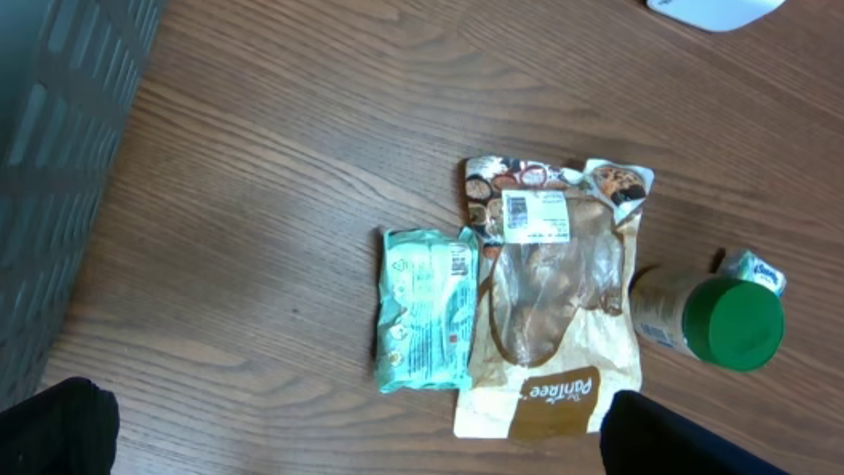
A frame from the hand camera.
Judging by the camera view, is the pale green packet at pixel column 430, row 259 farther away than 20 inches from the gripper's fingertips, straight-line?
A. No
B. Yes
A.
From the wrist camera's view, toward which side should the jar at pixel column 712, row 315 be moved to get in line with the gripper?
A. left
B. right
A.
